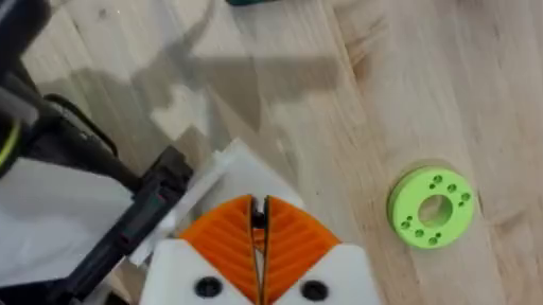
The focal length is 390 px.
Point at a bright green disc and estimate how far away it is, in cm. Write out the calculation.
Location: (432, 184)
Endpoints: (388, 207), (473, 207)
Size in the image = 473 - 388 = 85 px
Actual size ≈ 8.9 cm
Distance = focal length · actual size / size in the image = 390 · 8.9 / 85 = 40.8 cm
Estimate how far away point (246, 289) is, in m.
0.14
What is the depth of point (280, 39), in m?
0.37
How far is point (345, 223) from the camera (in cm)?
42.4
